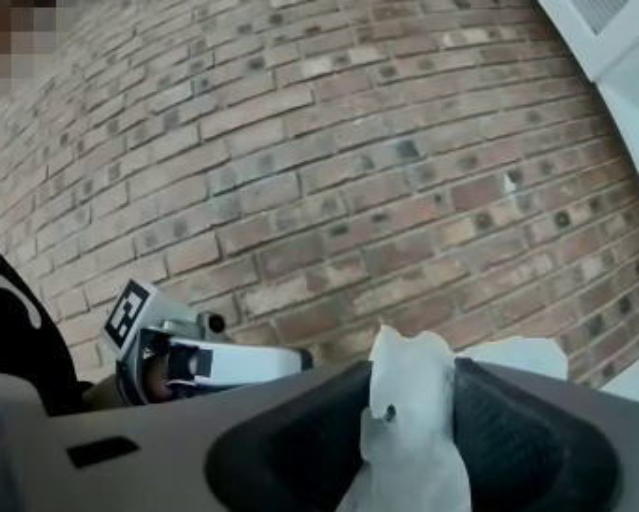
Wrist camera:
Range to the point at (286, 176)? In meters, please.
Answer:
I'd say 0.52 metres.
ok so the point at (604, 165) and the point at (200, 357), which one is further away from the camera in this shot
Answer:
I'd go with the point at (604, 165).
So how far away from us is the point at (488, 247) in this picture? In meters, please.
Answer:
Looks like 0.44 metres.
